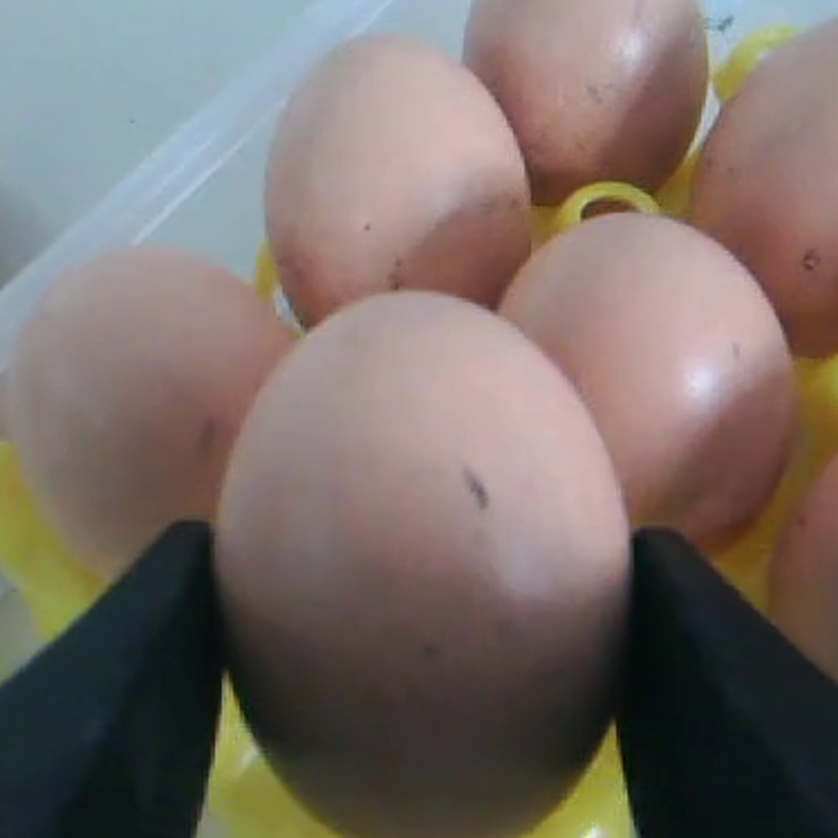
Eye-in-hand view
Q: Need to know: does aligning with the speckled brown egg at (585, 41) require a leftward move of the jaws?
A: No
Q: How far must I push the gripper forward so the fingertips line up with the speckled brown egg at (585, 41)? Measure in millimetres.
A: About 77 millimeters
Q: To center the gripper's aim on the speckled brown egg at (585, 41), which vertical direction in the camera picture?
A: Up
